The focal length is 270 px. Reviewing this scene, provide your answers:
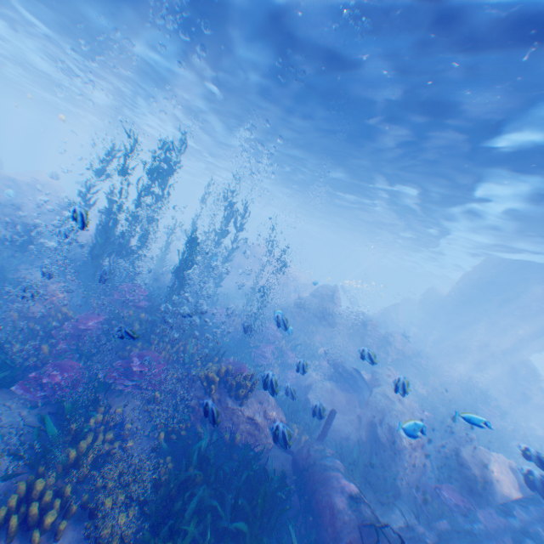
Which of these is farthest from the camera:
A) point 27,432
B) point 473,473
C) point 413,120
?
point 413,120

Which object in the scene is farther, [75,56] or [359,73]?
[75,56]

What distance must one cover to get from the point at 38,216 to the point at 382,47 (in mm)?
25381

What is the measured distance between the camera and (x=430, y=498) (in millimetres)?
8375

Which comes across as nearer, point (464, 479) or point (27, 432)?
point (27, 432)

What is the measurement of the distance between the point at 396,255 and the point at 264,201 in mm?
26246

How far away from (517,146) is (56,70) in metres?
32.9

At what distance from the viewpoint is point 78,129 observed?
52.9 metres

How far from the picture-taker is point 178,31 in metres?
11.7

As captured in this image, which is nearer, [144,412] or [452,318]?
[144,412]

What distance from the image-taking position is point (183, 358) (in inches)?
387

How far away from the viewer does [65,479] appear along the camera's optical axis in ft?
17.3

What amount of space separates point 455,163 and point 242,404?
14.4m

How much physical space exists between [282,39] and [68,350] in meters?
12.7

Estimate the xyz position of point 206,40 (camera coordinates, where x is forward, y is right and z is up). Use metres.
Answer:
(11.56, -2.80, 9.85)

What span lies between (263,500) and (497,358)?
99.5 ft

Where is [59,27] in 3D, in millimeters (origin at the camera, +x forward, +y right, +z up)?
(15586, -12201, 14003)

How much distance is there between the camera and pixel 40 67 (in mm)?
24188

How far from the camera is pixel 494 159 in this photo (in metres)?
11.8

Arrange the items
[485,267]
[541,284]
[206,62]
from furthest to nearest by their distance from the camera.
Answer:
[485,267], [541,284], [206,62]

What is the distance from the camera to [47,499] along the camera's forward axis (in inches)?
178

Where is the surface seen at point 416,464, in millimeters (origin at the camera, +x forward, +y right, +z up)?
(9281, 4945, -6569)

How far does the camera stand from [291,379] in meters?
14.4
